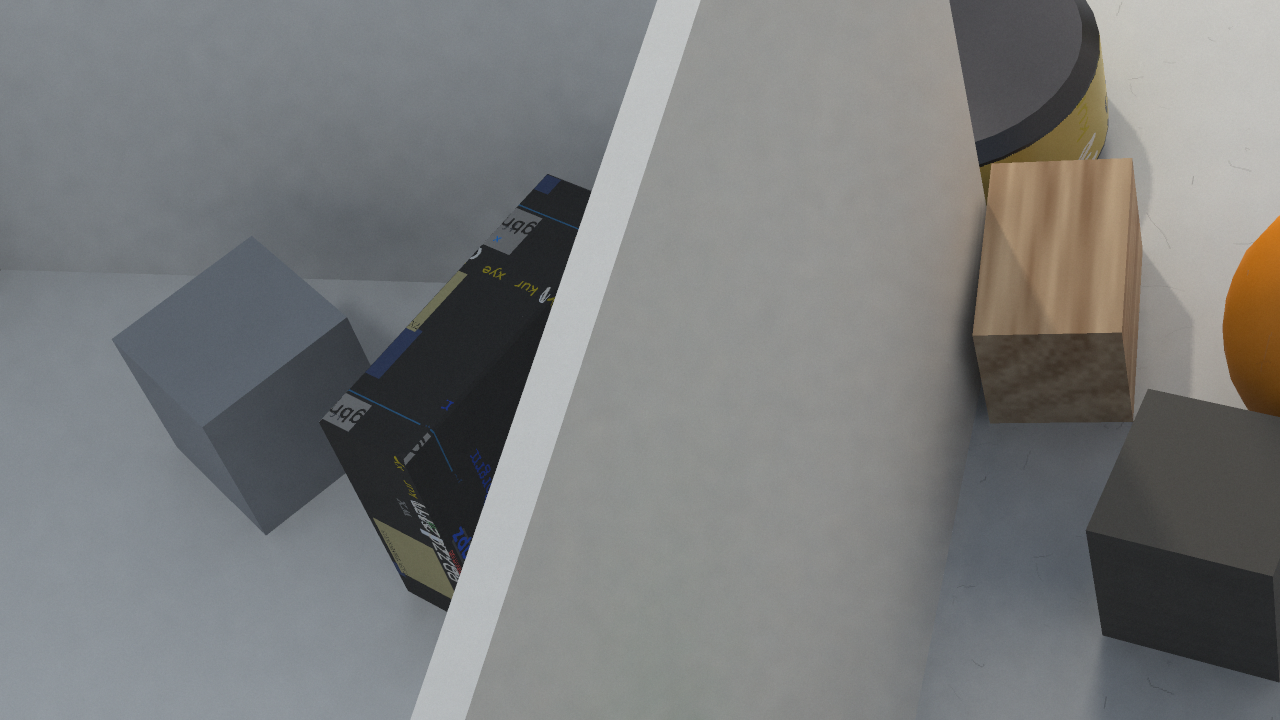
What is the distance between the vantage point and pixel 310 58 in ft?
1.96

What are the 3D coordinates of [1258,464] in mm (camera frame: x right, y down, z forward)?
(131, 22, 510)

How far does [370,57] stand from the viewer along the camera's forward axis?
59.3cm

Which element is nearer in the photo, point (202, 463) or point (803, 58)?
point (803, 58)

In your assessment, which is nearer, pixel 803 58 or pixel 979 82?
pixel 803 58

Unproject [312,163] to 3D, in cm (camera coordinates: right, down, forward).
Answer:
(-8.6, -5.2, 63.0)

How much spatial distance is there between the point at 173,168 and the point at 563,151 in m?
0.12

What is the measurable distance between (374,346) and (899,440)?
0.612 ft

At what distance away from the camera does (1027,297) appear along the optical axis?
56.5 cm

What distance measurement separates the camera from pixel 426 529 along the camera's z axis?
547 millimetres

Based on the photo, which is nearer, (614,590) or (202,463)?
(614,590)

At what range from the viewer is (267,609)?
0.60m

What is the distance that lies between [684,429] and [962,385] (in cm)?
21.2

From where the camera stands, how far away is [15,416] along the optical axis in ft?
2.17

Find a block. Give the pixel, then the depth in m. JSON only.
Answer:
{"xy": [1059, 292], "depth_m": 0.563}

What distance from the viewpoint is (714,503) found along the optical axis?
388 mm

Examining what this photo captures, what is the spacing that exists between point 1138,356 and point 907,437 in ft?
0.32

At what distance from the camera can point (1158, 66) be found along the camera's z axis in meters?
0.65
